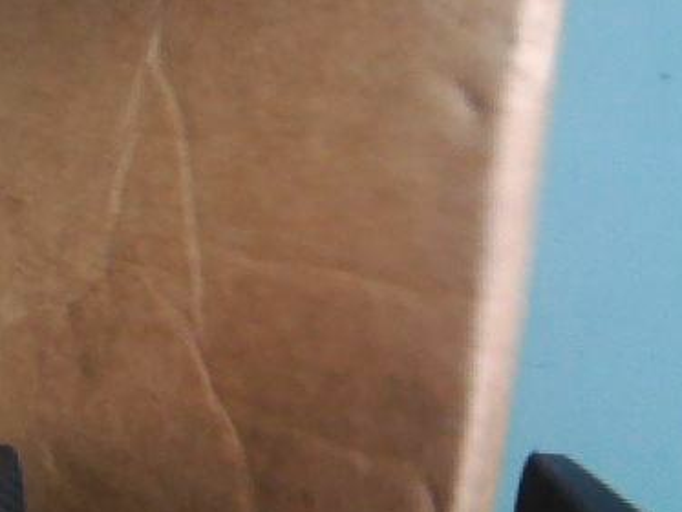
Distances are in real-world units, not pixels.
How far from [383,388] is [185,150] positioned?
0.146 feet

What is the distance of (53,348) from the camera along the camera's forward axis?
0.445ft

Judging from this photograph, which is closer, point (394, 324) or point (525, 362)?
point (394, 324)

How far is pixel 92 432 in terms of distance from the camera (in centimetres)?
12.8

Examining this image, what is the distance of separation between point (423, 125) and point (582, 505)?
4.7cm

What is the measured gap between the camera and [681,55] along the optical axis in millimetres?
197

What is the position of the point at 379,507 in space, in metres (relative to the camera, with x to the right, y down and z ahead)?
(0.004, 0.029, 0.104)

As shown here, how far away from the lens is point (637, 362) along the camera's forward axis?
0.646 feet

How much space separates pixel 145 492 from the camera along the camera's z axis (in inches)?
4.79

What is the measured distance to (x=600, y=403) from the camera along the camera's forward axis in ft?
0.64

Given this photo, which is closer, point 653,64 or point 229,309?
point 229,309

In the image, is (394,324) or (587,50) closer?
(394,324)

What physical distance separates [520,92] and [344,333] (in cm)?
3.4

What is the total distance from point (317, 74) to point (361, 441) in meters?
0.05

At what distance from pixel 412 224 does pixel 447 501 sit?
31 millimetres

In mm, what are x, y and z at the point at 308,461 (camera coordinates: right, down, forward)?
(-4, 25, 109)

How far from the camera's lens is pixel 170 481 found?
119 mm

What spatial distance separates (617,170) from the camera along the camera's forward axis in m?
0.20

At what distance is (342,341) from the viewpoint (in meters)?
0.11

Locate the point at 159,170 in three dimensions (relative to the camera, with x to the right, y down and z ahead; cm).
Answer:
(-2.6, -1.2, 12.7)

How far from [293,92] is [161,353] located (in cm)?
4.0
